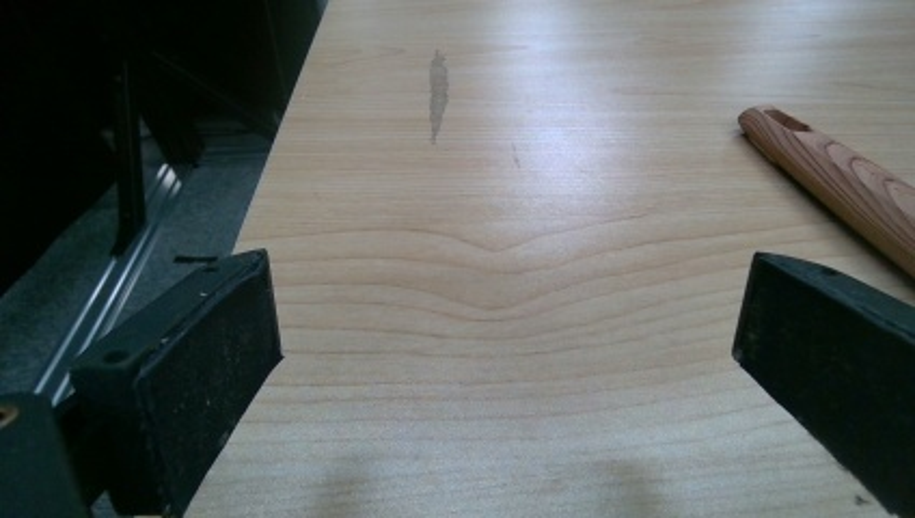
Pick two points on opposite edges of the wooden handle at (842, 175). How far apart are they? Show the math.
True span ≈ 2.2 cm
Endpoints: (822, 201), (860, 155)
Apparent span = sqrt((860 - 822)^2 + (201 - 155)^2) = 60 px
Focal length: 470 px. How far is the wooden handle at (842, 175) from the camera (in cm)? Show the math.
Depth = focal length * true span / apparent span = 470 * 2.2 / 60 = 17.2 cm
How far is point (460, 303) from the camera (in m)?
0.147
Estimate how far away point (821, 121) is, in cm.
21.4
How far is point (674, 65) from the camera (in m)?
0.251
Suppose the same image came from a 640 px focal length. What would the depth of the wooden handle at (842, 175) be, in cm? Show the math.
Depth = focal length * true span / apparent span = 640 * 2.2 / 60 = 23.5 cm
